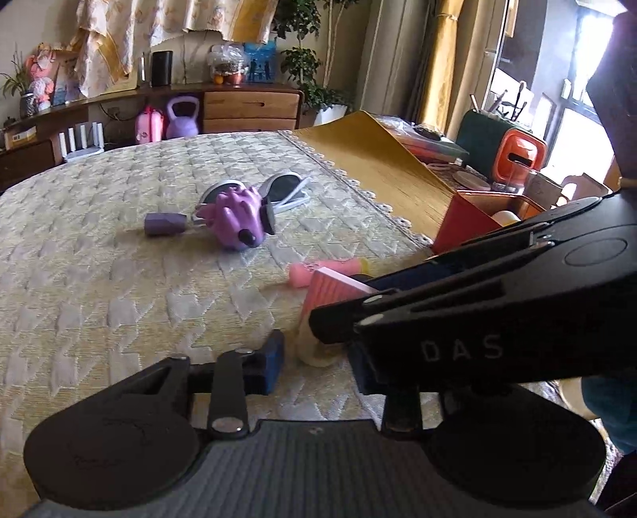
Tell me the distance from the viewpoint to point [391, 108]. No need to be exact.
1.6 m
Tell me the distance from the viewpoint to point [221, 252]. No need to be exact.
0.2 m
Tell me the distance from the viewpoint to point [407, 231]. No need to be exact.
0.3 m
